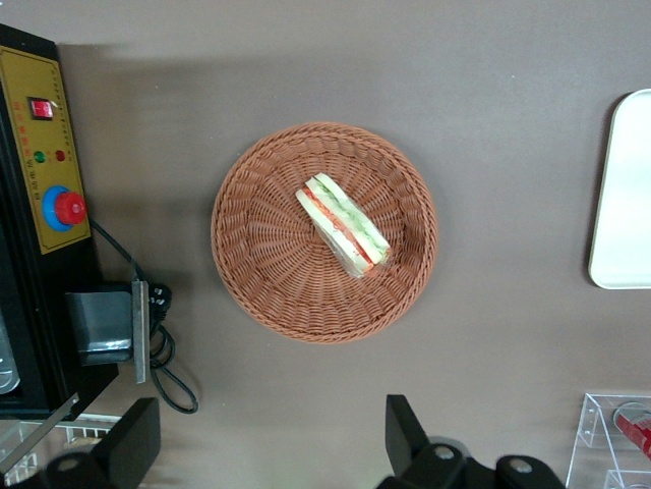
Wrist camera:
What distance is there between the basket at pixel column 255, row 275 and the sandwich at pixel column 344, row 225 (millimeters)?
about 172 millimeters
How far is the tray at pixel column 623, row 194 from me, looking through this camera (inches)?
about 20.6 inches
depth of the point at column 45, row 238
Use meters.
about 0.474 meters
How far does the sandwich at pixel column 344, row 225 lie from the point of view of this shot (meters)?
about 0.460 meters
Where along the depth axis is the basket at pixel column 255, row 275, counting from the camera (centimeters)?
about 56.3 centimeters
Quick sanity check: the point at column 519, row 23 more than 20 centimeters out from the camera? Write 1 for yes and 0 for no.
1
